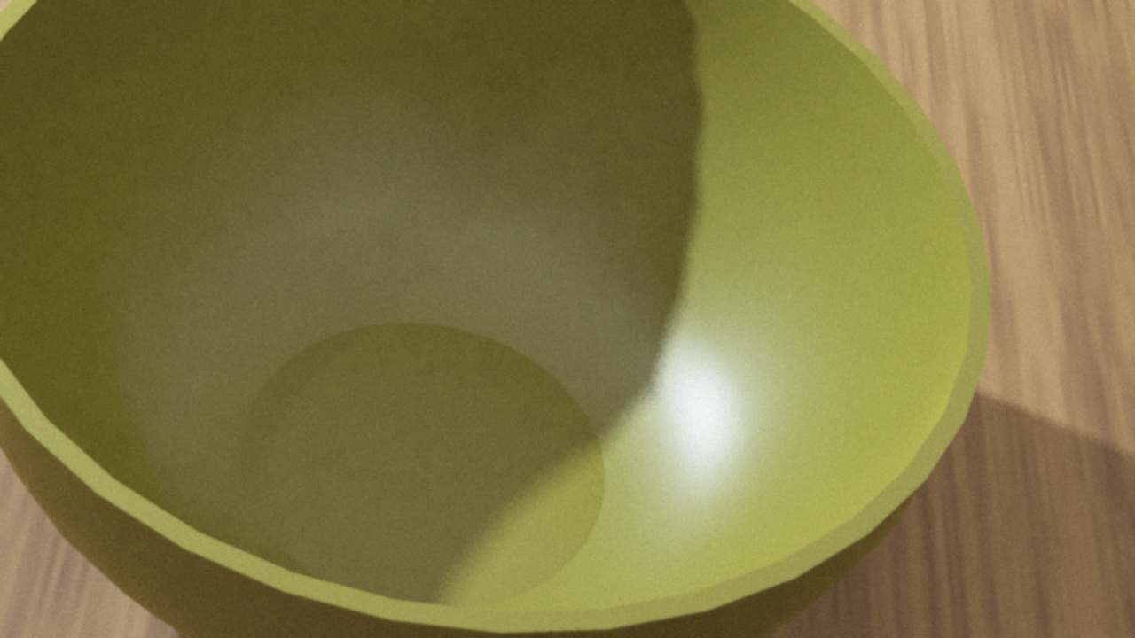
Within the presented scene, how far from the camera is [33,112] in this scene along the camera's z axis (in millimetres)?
333

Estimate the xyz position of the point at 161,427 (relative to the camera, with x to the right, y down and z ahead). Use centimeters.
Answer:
(-6.5, 1.7, 34.8)

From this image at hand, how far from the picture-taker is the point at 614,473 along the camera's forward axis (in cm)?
36.2

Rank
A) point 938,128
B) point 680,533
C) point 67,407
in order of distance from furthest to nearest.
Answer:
point 938,128
point 680,533
point 67,407

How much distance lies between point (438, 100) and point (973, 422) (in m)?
0.112

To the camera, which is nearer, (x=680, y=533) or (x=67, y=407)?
(x=67, y=407)

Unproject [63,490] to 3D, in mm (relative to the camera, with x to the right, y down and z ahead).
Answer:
(-64, 22, 273)

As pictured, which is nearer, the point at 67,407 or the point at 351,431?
the point at 67,407

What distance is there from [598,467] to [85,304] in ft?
0.290

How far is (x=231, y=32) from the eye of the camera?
0.364 m

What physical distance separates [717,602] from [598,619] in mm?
16

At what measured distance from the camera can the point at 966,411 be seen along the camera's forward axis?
0.300 m

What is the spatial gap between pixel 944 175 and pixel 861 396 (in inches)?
1.47

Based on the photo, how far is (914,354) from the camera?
332 mm

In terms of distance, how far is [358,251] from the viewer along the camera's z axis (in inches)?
15.01

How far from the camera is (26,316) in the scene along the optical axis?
32.8 centimetres

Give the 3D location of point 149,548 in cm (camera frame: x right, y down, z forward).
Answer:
(-5.2, 2.8, 26.8)

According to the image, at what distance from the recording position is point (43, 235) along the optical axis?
1.104 ft

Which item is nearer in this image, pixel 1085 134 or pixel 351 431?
pixel 351 431

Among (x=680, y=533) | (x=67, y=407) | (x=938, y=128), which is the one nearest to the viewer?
(x=67, y=407)

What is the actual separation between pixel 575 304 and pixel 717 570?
0.065 metres

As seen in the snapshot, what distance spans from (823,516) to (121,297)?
0.389 ft

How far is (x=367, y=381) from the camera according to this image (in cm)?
36.7
